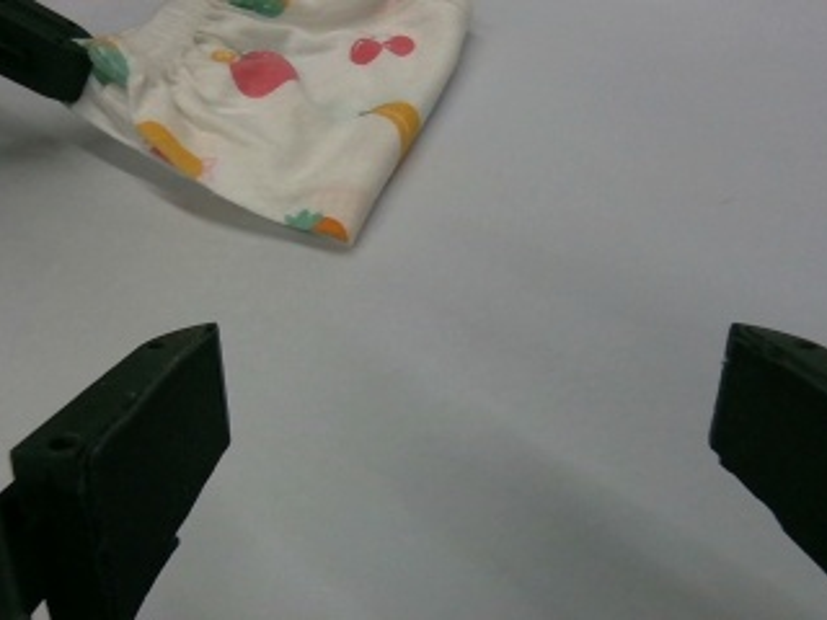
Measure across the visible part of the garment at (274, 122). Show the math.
Physical size ≈ 12.6 cm
Edge pixels: (91, 122), (425, 122)
Apparent size = 425 − 91 = 334 px
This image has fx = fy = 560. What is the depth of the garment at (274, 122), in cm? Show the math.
Distance from the camera = focal length × physical size ÷ apparent size = 560 × 12.6 ÷ 334 = 21.1 cm
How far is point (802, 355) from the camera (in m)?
0.078
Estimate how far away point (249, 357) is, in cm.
16.2
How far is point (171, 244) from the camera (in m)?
0.193
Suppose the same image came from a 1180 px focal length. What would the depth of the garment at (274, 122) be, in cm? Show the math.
Distance from the camera = focal length × physical size ÷ apparent size = 1180 × 12.6 ÷ 334 = 44.5 cm
